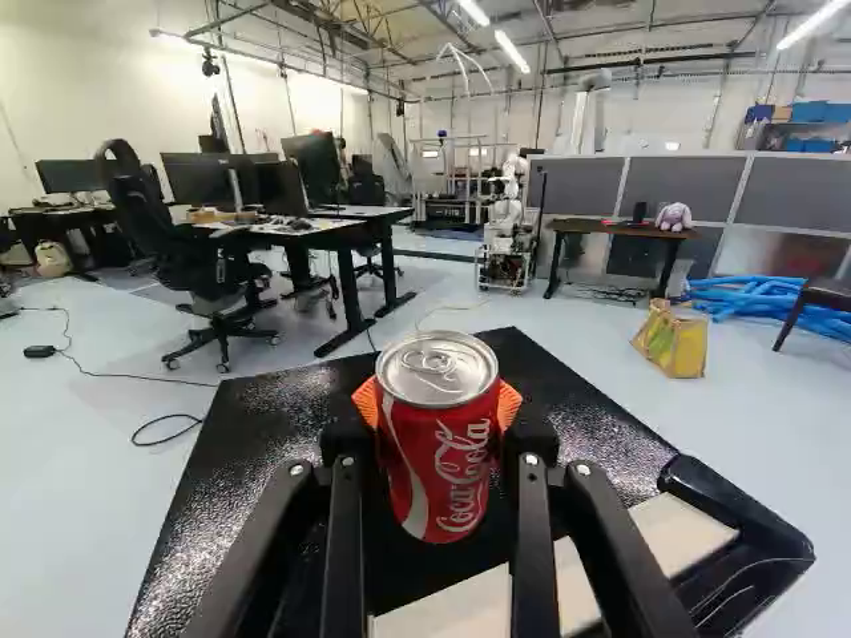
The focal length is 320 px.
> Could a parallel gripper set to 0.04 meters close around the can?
no
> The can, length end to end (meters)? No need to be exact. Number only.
0.11
